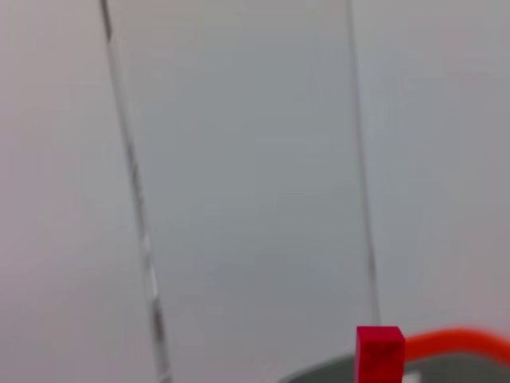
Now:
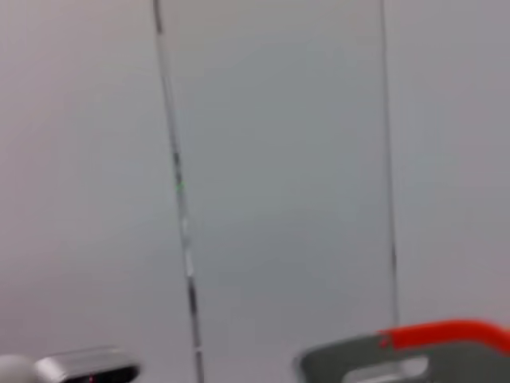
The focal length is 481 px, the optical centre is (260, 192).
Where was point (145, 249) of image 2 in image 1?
[101, 272]
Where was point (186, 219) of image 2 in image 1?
[147, 237]
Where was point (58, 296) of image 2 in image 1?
out of view
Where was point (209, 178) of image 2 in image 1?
[171, 190]
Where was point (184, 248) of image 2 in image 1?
[146, 270]
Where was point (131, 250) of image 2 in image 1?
[84, 274]
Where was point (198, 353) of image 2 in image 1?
out of view
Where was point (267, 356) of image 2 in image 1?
out of view
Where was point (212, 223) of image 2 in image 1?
[176, 240]
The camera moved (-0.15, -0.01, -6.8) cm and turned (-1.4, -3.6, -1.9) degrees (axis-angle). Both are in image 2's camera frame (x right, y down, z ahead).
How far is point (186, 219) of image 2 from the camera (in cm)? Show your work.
In image 1: (147, 237)
Lens distortion: small
With the camera's turn undone = (147, 237) rotated by (1.4, 3.6, 1.9) degrees = (177, 221)
Shift in x = 177 − 186 = -9 px, too small to triangulate
Depth by eye ≈ 78.6 cm
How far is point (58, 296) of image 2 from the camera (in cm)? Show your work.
In image 1: out of view, so can't triangulate
Depth by eye ≈ 77.5 cm
